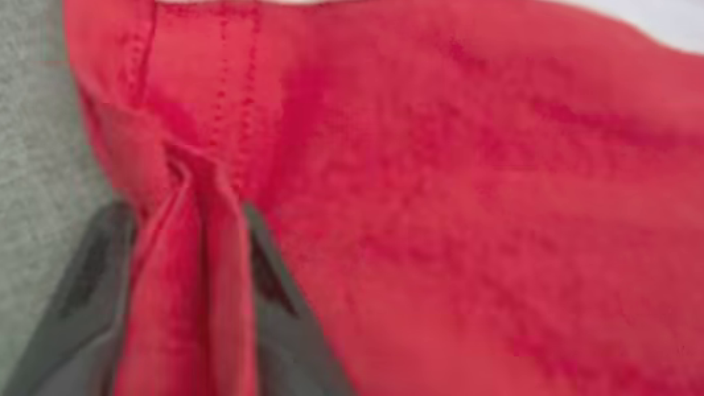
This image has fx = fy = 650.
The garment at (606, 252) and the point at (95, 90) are 7.9 cm apart.
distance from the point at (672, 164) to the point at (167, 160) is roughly 7.6 cm
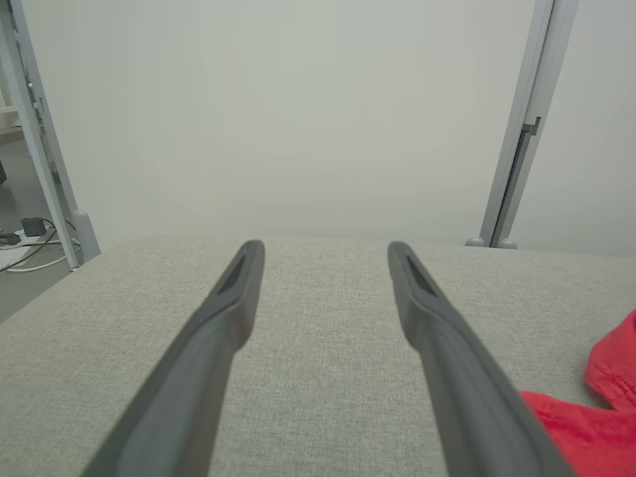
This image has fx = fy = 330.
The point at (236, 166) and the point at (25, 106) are 55.2 cm apart.
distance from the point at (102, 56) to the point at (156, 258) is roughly 53.1 cm
